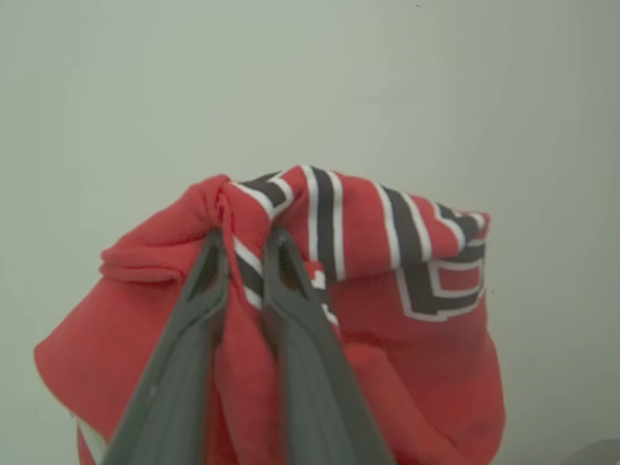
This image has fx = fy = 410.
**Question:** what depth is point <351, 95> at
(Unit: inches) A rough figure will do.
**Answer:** 20 inches

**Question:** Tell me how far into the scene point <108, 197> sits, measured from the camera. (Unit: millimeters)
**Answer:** 388 millimeters

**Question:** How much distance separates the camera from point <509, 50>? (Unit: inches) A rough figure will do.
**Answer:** 24 inches

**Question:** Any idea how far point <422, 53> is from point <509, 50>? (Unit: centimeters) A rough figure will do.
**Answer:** 15 centimeters

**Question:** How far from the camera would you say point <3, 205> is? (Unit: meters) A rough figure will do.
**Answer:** 0.32 meters

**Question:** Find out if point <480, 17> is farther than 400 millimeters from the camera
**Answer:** yes

